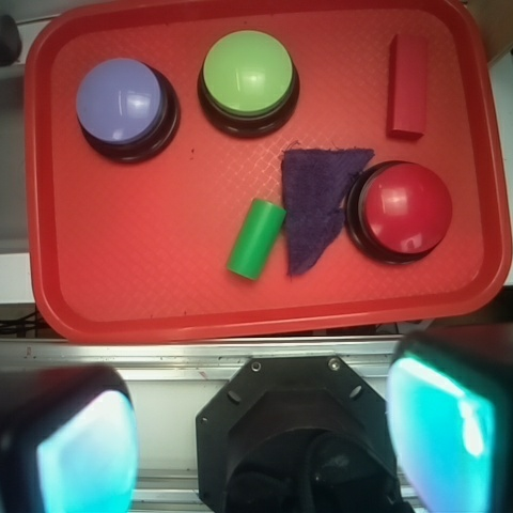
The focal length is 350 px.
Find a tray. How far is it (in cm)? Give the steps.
Location: (155, 290)
Edges: (27, 176), (500, 154)
Apparent size = sqrt((500 - 27)**2 + (176 - 154)**2) = 474 px
Real size ~ 40.1 cm
Distance = focal length * real size / apparent size = 350 * 40.1 / 474 = 29.6 cm
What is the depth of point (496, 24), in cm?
27.4
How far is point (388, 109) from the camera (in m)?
0.300
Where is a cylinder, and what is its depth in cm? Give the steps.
Location: (255, 238)
Edges: (240, 276), (272, 203)
Apparent size = sqrt((272 - 240)**2 + (276 - 203)**2) = 80 px
Real size ~ 6.2 cm
Distance = focal length * real size / apparent size = 350 * 6.2 / 80 = 27.1 cm
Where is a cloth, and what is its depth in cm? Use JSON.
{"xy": [314, 204], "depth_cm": 28.4}
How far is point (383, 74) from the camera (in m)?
0.304
